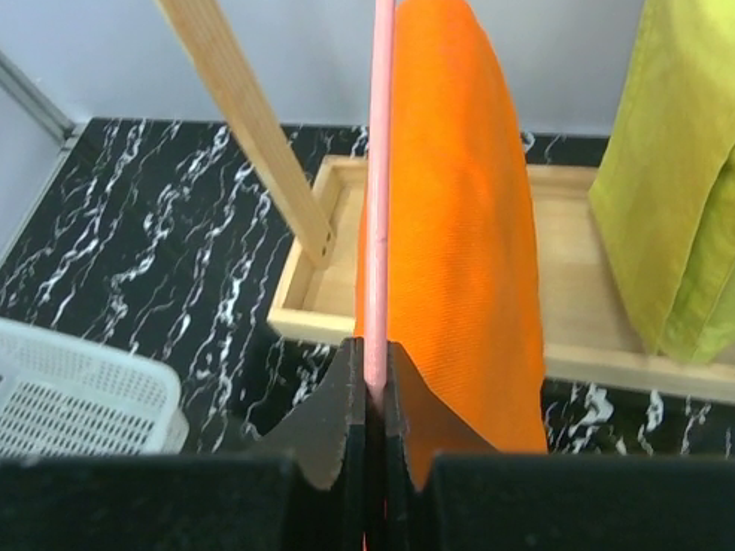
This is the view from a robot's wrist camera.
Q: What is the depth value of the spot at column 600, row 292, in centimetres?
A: 62.7 cm
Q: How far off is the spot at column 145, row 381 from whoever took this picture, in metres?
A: 0.623 m
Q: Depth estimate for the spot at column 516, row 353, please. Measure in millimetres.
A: 226 mm
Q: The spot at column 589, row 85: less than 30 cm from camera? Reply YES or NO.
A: NO
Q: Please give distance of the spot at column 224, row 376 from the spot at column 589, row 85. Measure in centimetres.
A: 55.5 cm
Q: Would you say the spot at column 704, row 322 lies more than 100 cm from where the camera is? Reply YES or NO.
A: NO
